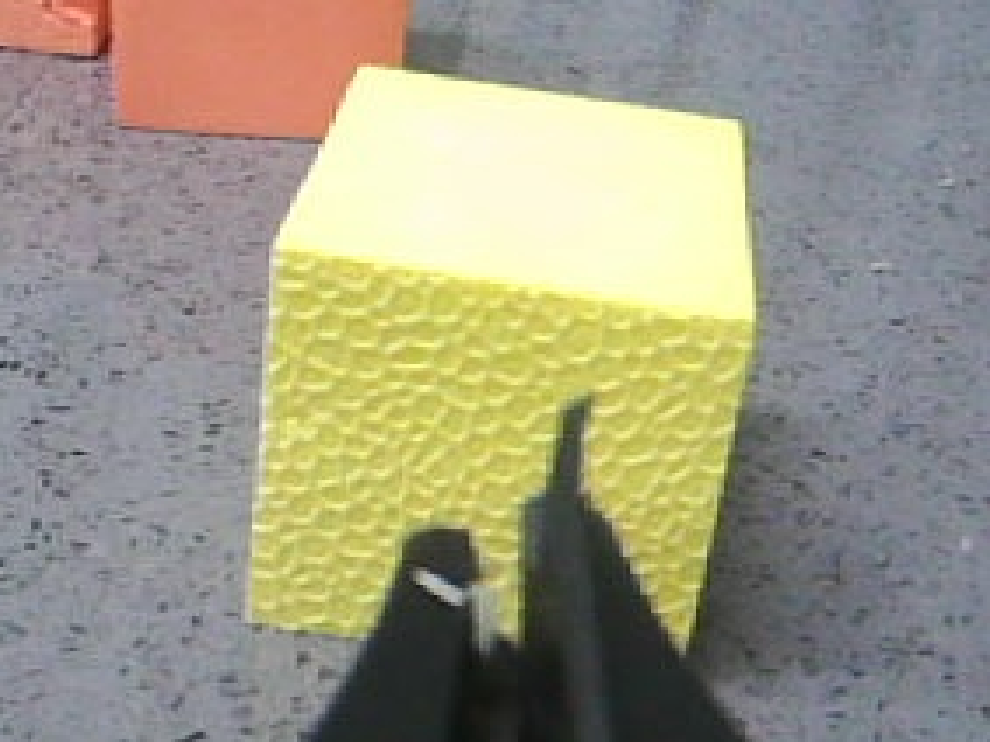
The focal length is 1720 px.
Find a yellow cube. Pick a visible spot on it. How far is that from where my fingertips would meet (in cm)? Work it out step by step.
Where the fingertips would meet: pixel (522, 653), depth: about 11.7 cm
Yellow cube: pixel (495, 253), depth: about 21.5 cm
Forward = object depth - fingertip depth = 21.5 - 11.7 = 9.8 cm
Right of the fingertips: about -0.1 cm
Down from the fingertips: about -2.3 cm
Straight-line distance = sqrt(forward^2 + right^2 + down^2) = sqrt(9.8^2 + (-0.1)^2 + (-2.3)^2) = 10.1 cm
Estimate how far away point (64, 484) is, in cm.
26.1
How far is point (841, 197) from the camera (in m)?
0.382
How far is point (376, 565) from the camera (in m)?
0.231
